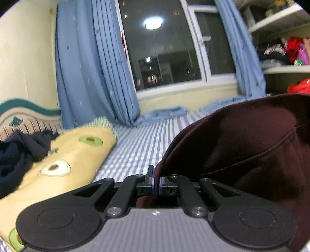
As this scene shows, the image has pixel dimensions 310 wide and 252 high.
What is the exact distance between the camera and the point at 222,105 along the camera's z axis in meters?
1.290

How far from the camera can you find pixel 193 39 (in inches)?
52.61

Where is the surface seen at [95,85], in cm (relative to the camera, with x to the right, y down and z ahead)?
(-61.6, -49.3, 129.5)

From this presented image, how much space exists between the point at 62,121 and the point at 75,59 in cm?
70.5

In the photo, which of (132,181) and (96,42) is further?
(96,42)

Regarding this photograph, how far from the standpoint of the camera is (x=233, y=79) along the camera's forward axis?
135.4 cm

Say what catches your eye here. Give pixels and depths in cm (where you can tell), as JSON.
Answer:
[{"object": "bed", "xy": [139, 147], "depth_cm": 82.3}, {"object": "yellow quilt", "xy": [73, 160], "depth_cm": 50.4}, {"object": "dark window", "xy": [165, 48]}, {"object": "maroon garment", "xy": [251, 154]}]

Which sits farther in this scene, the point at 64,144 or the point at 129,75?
the point at 129,75

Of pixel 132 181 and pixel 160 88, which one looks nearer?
pixel 132 181

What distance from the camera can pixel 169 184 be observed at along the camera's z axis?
0.095m

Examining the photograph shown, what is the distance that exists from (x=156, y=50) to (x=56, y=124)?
136.8 centimetres

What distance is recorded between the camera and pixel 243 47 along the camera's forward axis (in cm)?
104.2

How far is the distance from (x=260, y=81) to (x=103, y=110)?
1.603 meters

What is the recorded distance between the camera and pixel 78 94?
136.4 cm

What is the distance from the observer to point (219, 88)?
1.392 m

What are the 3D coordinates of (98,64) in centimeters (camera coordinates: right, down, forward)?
(-59.3, -71.4, 123.9)

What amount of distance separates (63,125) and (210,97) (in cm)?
166.5

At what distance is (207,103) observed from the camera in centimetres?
144.8
